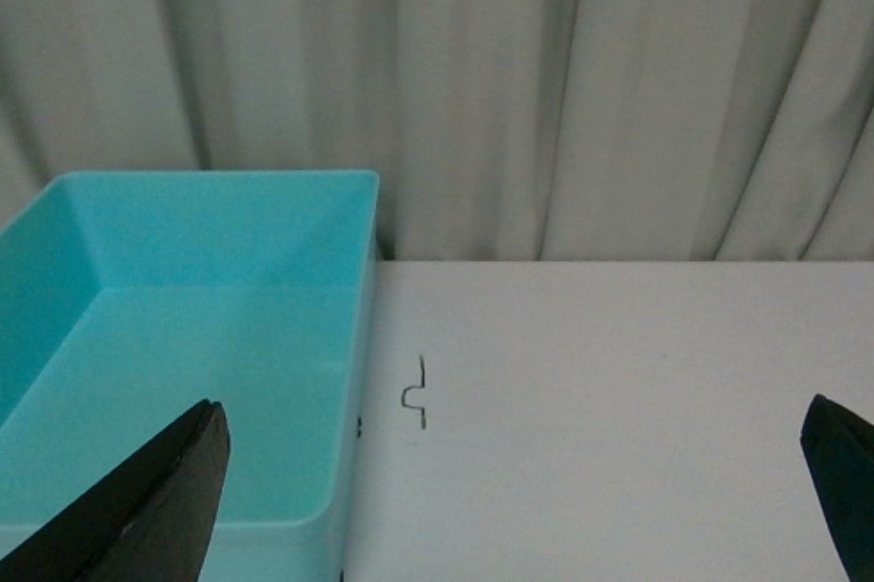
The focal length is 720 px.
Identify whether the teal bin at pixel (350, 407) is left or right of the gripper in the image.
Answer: Left
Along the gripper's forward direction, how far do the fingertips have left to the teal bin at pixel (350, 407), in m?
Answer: 0.191 m
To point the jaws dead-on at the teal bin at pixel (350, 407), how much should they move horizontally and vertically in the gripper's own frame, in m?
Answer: Left 0.053 m and down 0.172 m
